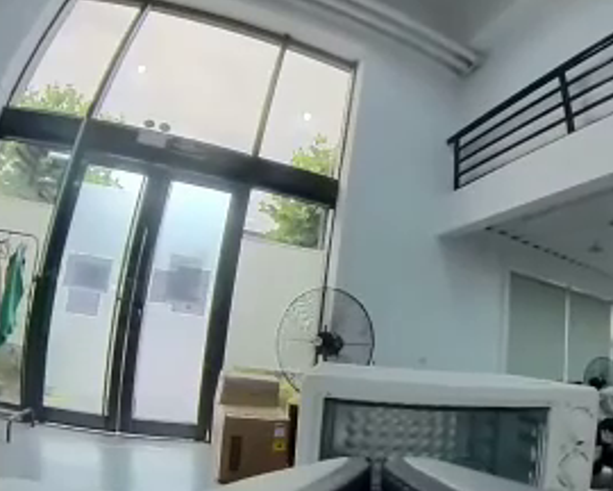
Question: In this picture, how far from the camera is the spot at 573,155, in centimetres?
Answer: 212.2 centimetres

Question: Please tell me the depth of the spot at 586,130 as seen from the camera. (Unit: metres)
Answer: 2.027 metres

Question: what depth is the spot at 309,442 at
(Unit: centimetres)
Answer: 38.0 centimetres

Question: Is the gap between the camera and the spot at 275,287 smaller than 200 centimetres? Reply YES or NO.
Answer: NO

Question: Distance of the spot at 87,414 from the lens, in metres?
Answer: 2.591 metres

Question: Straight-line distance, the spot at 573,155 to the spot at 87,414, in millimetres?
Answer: 4565 millimetres

